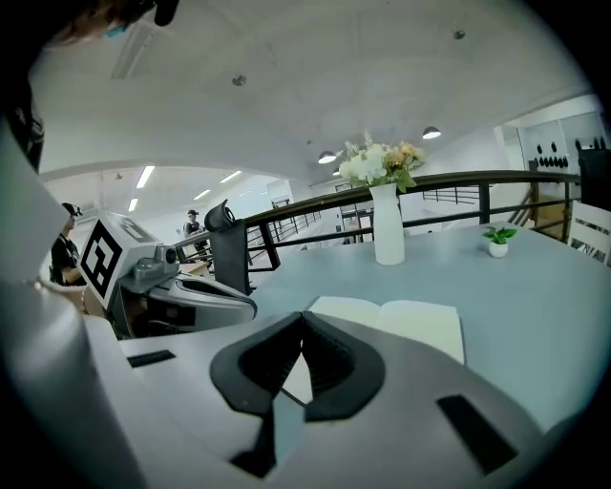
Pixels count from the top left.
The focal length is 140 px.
<question>Would you say point (290,121) lies more than 600 cm from where the camera is? (yes/no)</question>
<answer>no</answer>
<question>Estimate the distance between the camera and point (317,192).</question>
<answer>about 612.8 cm</answer>
<question>I'm trying to tell which is farther from the camera, point (394,314) or point (422,154).</question>
<answer>point (422,154)</answer>
<question>what depth is point (327,271) at</question>
<answer>about 47.4 cm</answer>
<question>distance camera point (271,299)</question>
<answer>about 39.5 cm</answer>
<question>How long would a straight line from point (271,299) to point (422,154) be?</question>
<answer>about 58.8 cm</answer>
<question>What is the depth value of point (417,157)?</question>
<answer>about 29.7 cm</answer>
